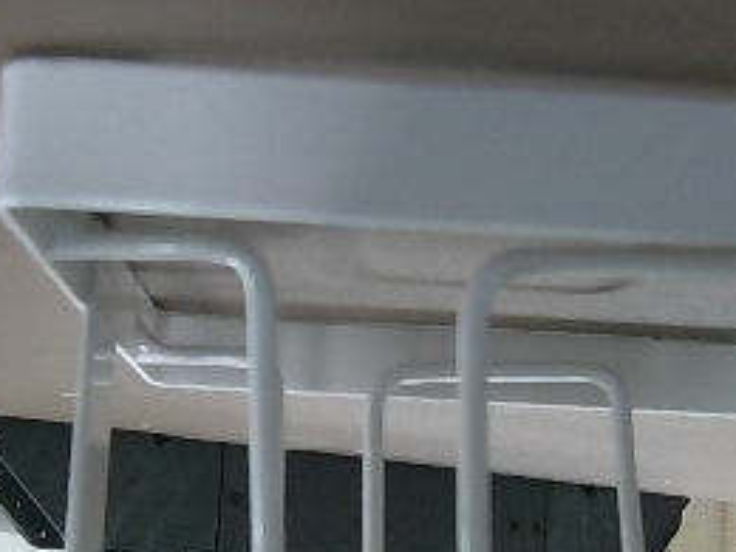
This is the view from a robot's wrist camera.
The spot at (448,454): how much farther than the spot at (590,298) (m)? 0.291 m
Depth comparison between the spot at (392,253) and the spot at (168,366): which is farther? the spot at (168,366)
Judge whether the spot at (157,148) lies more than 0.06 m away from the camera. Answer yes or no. yes
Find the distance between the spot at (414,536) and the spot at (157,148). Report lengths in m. 0.468 m
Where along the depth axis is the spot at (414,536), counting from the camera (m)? 0.574 m
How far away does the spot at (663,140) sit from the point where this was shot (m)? 0.128 m
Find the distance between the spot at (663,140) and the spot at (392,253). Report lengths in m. 0.074 m
